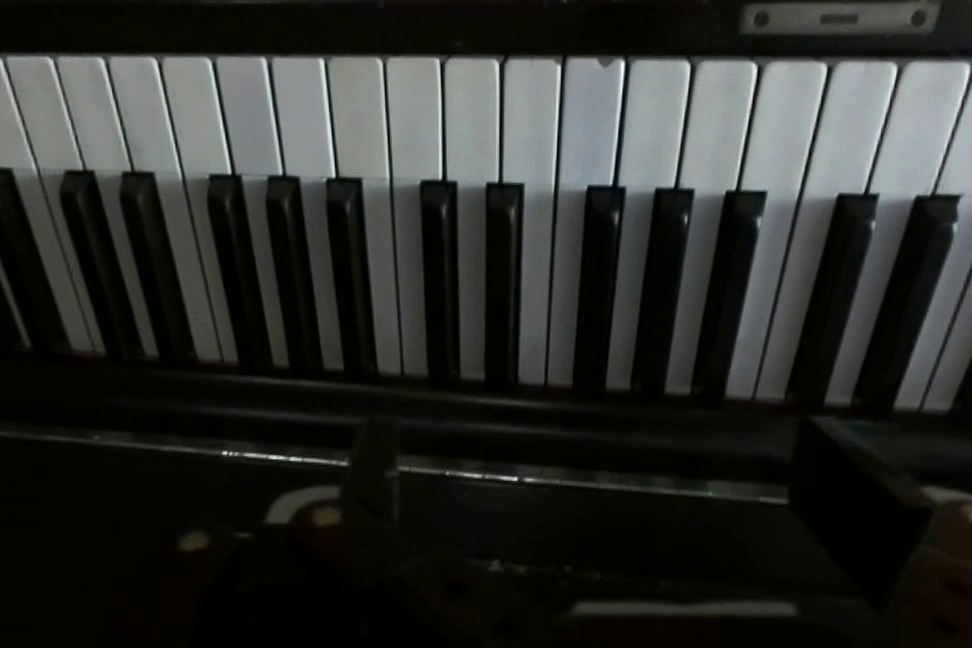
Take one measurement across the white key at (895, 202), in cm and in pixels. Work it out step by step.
Physical size ≈ 14.3 cm
Edges: (833, 405), (939, 62)
Size in pixels = √((939 − 833)² + (405 − 62)²) = 359 px
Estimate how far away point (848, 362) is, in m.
0.320
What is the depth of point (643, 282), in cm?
31.7
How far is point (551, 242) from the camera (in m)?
0.315
